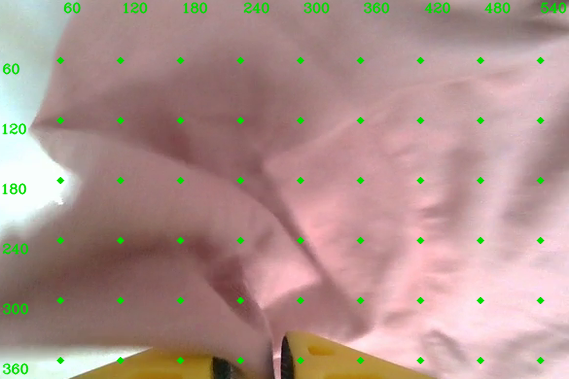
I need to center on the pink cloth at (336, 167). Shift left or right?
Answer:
Right
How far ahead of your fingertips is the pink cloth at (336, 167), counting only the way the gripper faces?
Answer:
Roughly 59 mm
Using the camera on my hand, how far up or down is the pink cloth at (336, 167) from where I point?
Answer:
Up 26 mm
